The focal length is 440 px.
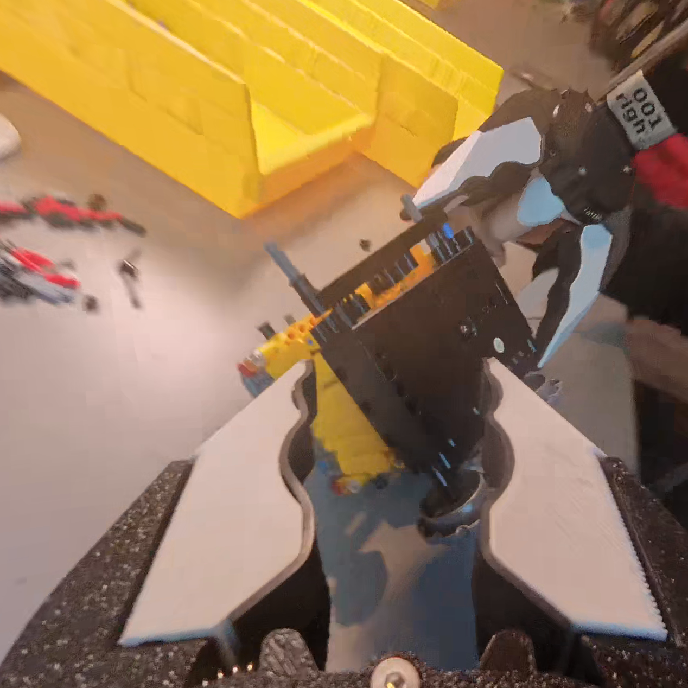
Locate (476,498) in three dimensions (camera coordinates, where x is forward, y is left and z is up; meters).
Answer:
(0.154, -0.051, -0.060)

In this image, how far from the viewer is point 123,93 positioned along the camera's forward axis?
36.8 centimetres

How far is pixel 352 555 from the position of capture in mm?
221

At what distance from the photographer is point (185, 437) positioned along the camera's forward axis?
0.811ft

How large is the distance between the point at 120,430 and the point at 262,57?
1.396 ft

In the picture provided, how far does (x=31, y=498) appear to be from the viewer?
0.688 feet

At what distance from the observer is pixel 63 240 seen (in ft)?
1.055

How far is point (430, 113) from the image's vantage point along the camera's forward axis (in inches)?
18.53

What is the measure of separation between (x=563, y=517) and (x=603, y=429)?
0.332m

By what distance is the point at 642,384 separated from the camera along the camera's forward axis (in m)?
0.506

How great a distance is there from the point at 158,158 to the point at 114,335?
17.7 centimetres

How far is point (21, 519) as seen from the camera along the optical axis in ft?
0.665

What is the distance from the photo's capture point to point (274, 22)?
19.18 inches

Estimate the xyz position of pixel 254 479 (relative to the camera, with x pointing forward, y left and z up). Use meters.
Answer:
(0.088, 0.017, -0.028)

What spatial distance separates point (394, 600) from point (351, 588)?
0.024 meters

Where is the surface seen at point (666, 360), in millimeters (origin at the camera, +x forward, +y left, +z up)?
(1817, -1480, -76)

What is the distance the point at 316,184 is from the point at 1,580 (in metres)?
0.393
